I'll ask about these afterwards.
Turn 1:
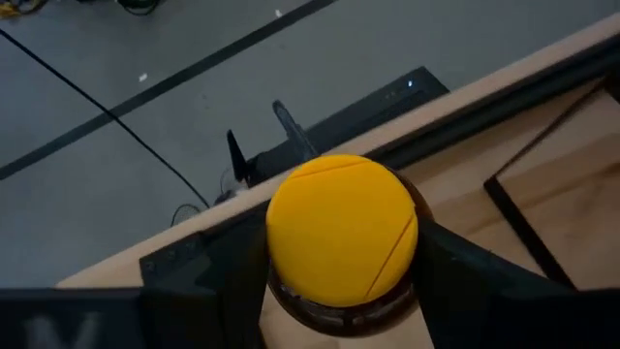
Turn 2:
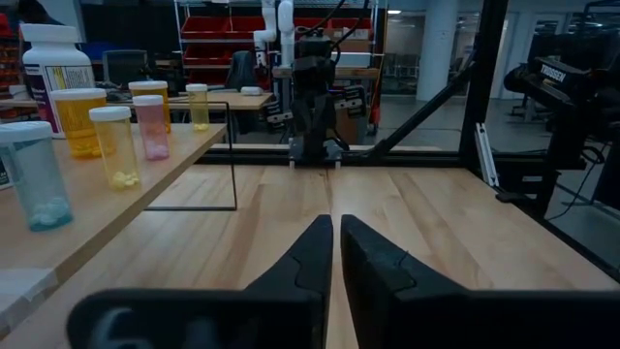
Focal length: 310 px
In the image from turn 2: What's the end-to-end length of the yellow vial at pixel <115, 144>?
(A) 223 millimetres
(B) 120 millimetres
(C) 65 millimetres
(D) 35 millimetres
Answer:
(C)
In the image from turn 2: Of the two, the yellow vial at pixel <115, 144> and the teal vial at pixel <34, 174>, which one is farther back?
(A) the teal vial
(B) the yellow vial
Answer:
(B)
